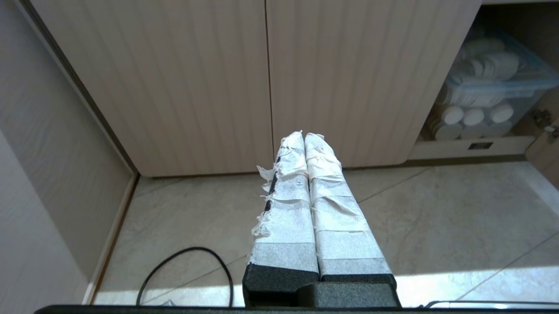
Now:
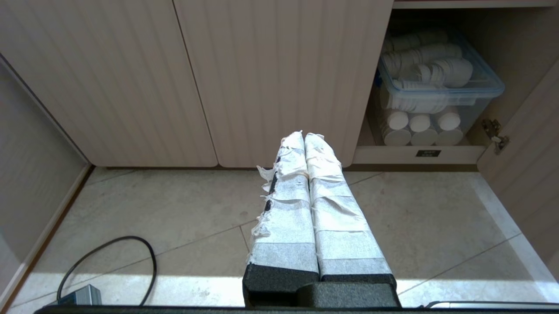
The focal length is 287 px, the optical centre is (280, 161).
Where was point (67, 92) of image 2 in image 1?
[131, 102]
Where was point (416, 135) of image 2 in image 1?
[467, 129]
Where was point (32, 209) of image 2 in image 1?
[93, 226]
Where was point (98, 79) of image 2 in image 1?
[168, 86]
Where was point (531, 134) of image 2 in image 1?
out of view
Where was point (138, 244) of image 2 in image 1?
[205, 255]
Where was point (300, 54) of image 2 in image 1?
[382, 53]
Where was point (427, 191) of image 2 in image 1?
[479, 183]
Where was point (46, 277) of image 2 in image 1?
[116, 295]
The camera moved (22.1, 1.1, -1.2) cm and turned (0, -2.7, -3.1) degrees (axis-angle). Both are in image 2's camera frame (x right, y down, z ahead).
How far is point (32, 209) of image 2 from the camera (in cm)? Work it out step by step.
Same point in image 1: (93, 226)
Lens distortion: small
With the camera's turn undone = (93, 226) rotated by (0, 2.7, 3.1) degrees = (109, 215)
Disparity in x = 109 - 32 = 77 px
Pixels from centre = 109 - 280 = -171 px
Depth = (focal length · move right - pixels from centre · move ahead) / disparity = (287 · 22.1 - (-171) · (-1.2)) / 77 = (6342.7 - 205.2) / 77 = 6137.5 / 77 = 79.7 cm
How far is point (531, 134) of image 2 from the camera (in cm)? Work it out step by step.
Same point in image 1: out of view, so can't triangulate
Depth by eye ≈ 71.0 cm
